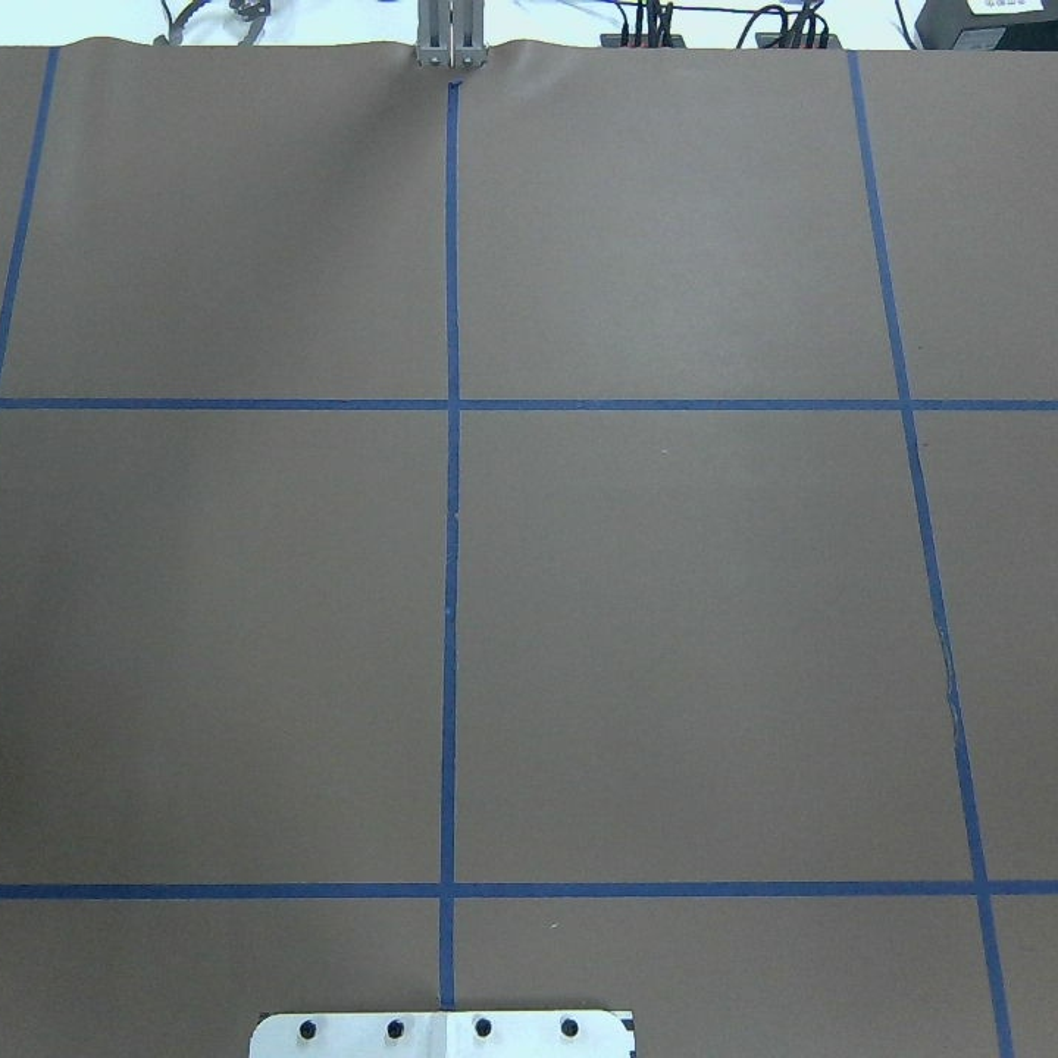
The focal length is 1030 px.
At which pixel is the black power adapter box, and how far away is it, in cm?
(944, 25), 114.2 cm
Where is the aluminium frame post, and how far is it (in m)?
(450, 34), 0.987 m
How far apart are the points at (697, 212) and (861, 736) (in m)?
0.504
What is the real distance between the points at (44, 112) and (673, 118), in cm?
62.0
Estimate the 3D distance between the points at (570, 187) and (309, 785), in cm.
60.0
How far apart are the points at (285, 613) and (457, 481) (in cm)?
18.1
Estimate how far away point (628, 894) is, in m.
0.758
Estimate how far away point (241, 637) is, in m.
0.825
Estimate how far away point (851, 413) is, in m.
0.900
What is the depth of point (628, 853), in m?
0.769
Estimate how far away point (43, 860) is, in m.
0.762
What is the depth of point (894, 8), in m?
1.203
